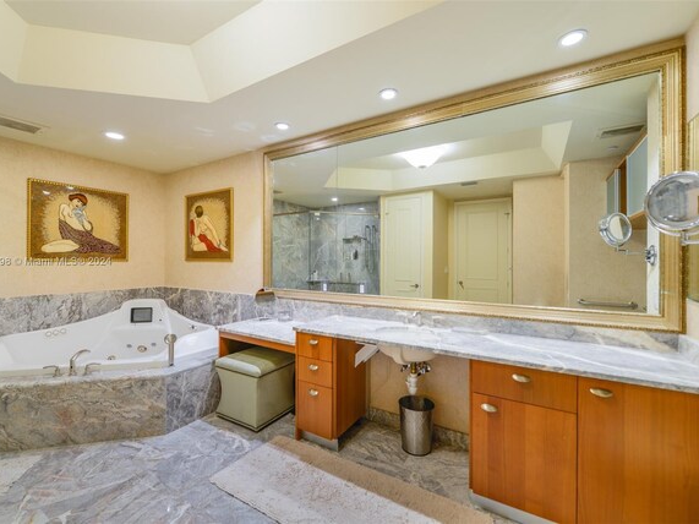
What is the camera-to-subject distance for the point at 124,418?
2.32m

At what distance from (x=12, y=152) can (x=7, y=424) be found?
98.0 inches

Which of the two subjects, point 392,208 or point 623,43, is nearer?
point 623,43

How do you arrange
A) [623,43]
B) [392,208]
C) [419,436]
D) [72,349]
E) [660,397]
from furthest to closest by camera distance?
[72,349], [392,208], [419,436], [623,43], [660,397]

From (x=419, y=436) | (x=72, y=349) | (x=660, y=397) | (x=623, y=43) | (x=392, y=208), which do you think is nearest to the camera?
(x=660, y=397)

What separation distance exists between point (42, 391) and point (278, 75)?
2.75 m

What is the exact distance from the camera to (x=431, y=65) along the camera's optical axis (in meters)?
1.82

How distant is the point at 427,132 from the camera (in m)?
2.36

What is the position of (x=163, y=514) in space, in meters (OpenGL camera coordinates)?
(-1.02, -1.38, -1.65)

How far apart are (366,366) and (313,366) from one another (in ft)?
1.91

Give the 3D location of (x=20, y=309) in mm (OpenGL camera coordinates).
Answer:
(-3218, -460, -2947)

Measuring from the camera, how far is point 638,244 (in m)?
1.73

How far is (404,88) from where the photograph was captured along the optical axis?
2.08m

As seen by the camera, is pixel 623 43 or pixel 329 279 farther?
pixel 329 279

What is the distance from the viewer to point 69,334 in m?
3.09

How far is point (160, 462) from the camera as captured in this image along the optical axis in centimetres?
209

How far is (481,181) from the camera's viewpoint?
2.20 metres

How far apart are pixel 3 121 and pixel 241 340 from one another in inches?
108

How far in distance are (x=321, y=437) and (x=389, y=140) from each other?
239 centimetres

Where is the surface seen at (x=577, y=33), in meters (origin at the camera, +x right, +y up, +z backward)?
(1.15, 1.16, -1.56)

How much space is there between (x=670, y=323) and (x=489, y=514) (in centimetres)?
140

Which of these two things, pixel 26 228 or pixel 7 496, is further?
pixel 26 228

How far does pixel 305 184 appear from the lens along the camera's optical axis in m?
3.16
